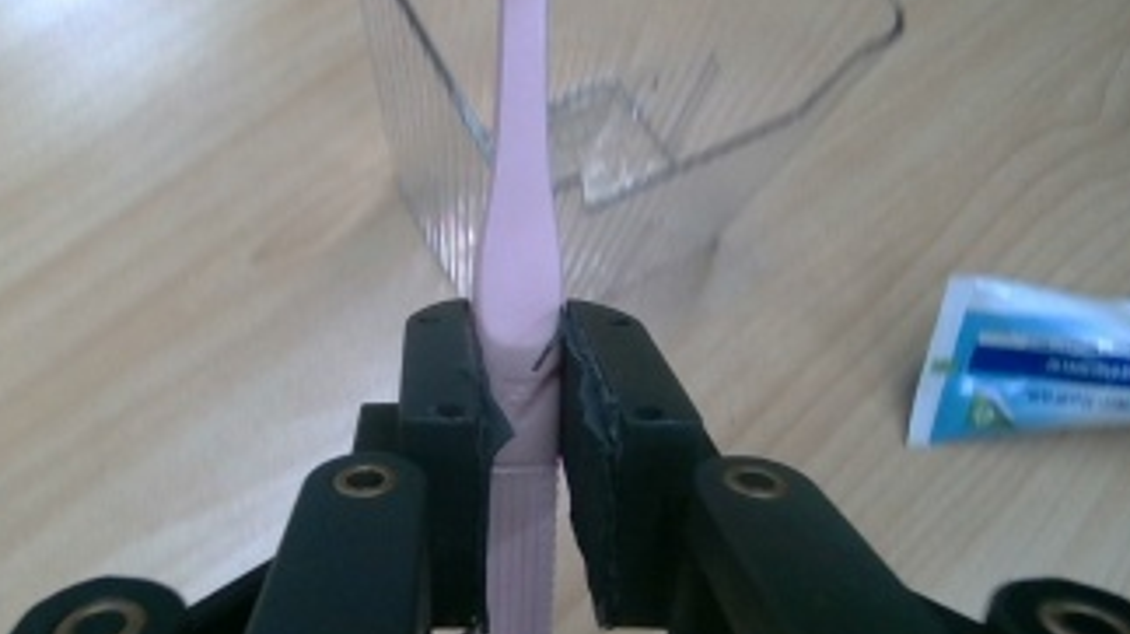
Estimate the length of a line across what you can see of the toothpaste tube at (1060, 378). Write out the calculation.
True size ≈ 4.3 cm
Endpoints: (1060, 292), (1060, 425)
Apparent size = 425 - 292 = 133 px
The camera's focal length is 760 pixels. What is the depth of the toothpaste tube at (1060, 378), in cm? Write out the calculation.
Distance = focal length × true size / apparent size = 760 × 4.3 / 133 = 24.6 cm
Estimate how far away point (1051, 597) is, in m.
0.06
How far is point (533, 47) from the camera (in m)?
0.10
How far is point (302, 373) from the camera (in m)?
0.26
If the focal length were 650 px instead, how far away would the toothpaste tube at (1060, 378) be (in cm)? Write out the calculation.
Distance = focal length × true size / apparent size = 650 × 4.3 / 133 = 21.0 cm
